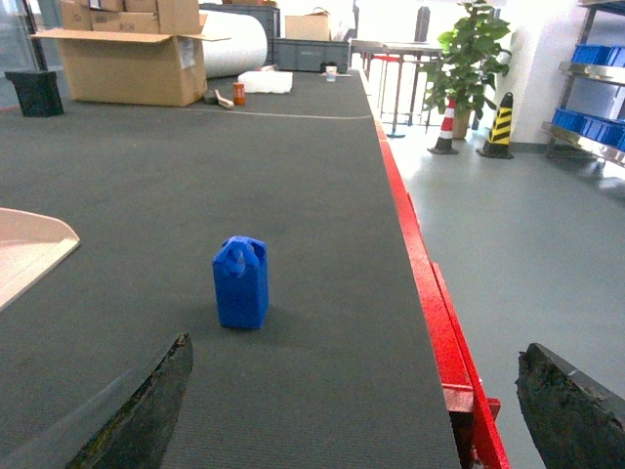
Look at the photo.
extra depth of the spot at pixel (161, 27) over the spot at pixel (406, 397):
1.051 metres
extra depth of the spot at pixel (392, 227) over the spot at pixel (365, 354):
0.272 metres
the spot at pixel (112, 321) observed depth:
0.421 metres
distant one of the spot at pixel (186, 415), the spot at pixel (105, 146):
The spot at pixel (105, 146)
